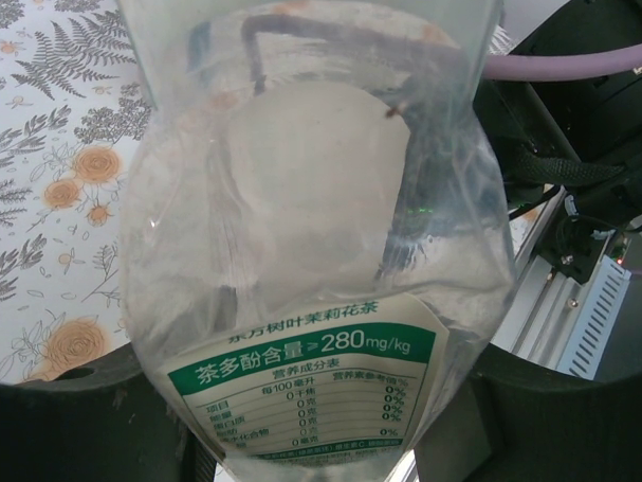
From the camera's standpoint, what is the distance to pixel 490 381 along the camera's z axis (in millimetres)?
68

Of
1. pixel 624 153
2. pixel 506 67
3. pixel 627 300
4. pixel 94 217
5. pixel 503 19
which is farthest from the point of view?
pixel 503 19

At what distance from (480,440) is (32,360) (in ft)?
1.144

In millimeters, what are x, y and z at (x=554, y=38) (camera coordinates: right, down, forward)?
(109, -94, 194)

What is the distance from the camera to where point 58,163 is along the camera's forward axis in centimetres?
37.7

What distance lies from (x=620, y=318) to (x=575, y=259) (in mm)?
81

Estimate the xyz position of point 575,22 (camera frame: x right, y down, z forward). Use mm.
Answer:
(115, -98, 189)

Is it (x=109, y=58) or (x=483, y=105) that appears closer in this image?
(x=483, y=105)

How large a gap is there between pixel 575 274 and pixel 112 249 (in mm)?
495

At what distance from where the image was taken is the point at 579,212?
0.511 metres

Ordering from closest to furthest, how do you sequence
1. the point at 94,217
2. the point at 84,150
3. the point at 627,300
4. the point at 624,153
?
the point at 624,153 < the point at 94,217 < the point at 84,150 < the point at 627,300

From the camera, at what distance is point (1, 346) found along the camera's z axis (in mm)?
305

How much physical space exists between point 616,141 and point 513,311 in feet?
0.990

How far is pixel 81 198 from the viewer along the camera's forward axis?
1.213ft

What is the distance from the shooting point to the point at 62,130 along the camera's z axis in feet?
1.287

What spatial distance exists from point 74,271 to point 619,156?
0.379m

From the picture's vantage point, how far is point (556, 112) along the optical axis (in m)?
0.200

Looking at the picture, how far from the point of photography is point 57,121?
0.395m

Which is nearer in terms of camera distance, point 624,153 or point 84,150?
point 624,153

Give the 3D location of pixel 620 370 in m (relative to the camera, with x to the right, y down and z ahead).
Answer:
(0.323, 0.139, 0.450)

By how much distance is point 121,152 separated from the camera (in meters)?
0.399

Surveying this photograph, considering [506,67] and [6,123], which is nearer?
[506,67]

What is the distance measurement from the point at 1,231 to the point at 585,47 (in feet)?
1.389
